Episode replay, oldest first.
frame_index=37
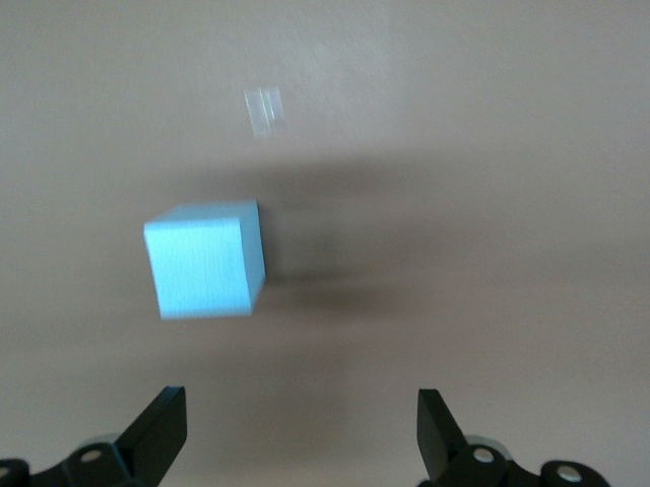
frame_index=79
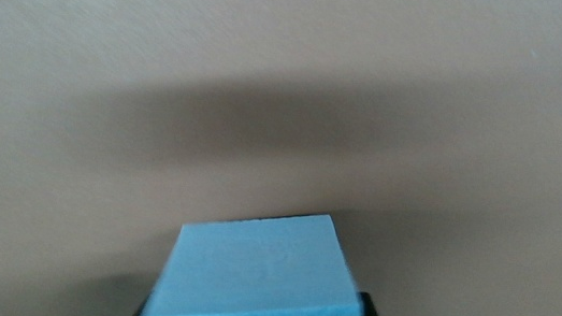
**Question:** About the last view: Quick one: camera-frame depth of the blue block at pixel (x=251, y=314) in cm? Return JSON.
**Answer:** {"value_cm": 11.5}

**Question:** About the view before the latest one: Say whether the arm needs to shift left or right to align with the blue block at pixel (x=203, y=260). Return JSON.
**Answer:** {"value": "left"}

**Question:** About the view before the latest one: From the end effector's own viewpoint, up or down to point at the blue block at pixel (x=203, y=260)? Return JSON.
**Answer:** {"value": "up"}

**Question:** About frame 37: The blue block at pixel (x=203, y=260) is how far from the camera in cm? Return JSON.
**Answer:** {"value_cm": 22.1}

